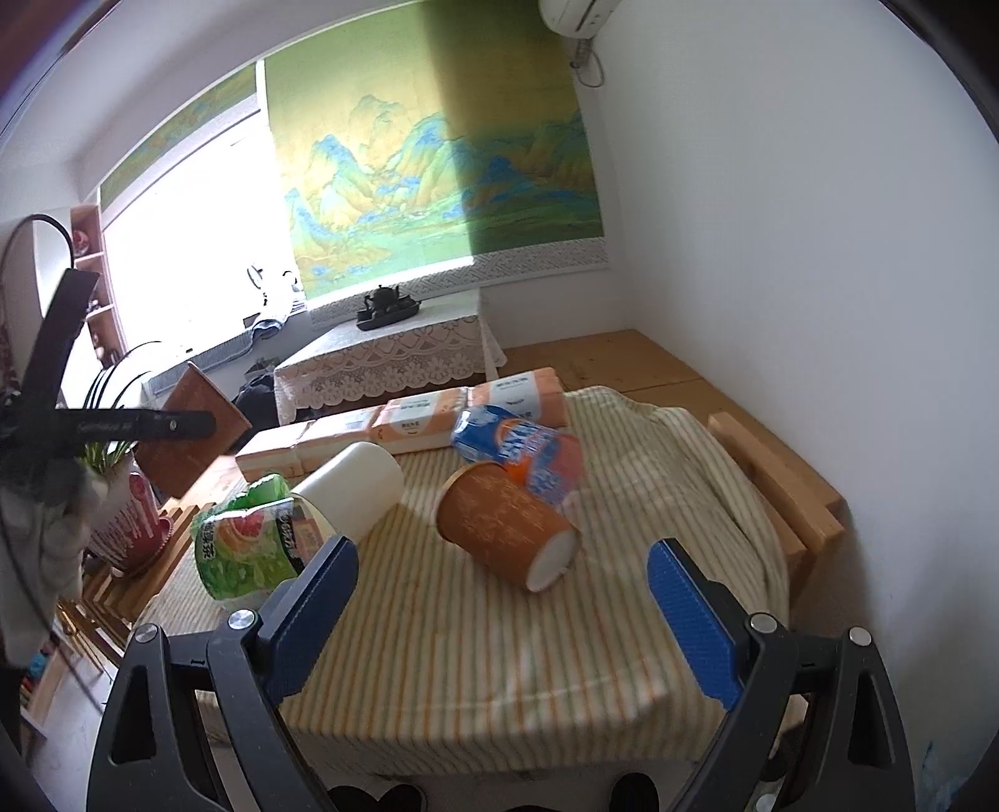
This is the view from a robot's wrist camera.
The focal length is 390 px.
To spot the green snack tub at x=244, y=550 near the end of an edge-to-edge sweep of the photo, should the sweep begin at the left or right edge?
right
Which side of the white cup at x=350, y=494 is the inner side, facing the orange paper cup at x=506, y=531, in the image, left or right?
right
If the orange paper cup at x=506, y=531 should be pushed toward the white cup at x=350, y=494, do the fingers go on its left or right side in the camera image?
right
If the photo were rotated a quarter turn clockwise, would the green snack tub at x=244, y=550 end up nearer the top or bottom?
top
